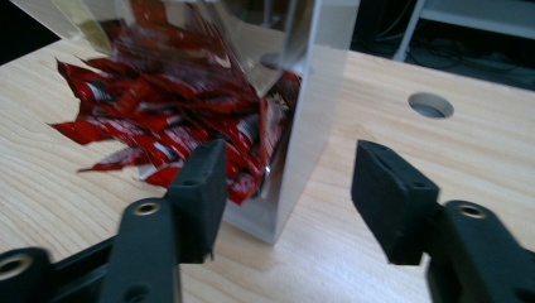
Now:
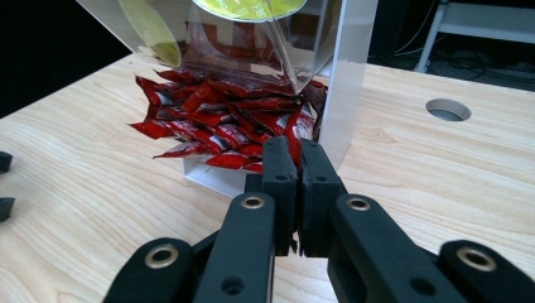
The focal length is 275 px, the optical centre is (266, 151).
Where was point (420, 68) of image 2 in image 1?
[400, 55]
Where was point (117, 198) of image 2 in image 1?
[58, 204]
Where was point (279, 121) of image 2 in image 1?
[241, 126]
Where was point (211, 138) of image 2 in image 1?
[156, 145]
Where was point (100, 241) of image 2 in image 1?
hidden
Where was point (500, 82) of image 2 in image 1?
[475, 72]
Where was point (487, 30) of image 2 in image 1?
[466, 19]
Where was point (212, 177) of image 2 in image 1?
hidden
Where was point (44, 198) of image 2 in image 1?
out of view
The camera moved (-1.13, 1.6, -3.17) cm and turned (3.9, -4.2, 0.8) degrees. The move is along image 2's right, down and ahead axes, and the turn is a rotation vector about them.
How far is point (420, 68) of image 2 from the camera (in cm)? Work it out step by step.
In image 1: (400, 55)
Lens distortion: small
Without the rotation = (400, 55) rotated by (-3.9, 4.2, -0.8) degrees = (421, 70)
Parallax in y = 70 - 68 = 2 px, too small to triangulate
Depth by eye ≈ 154.4 cm
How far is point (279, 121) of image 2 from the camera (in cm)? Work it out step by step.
In image 1: (241, 126)
Lens distortion: small
Without the rotation = (241, 126) rotated by (-3.9, 4.2, -0.8) degrees = (261, 145)
Parallax in y = 145 - 121 = 24 px
Pixels from centre = 145 - 151 = -6 px
Depth = (focal length · move down - pixels from centre · move ahead) / parallax = (275 · 1.6 - (-6) · (-3.17)) / 24 = (440 - 19.02) / 24 = 420.98 / 24 = 17.5 cm
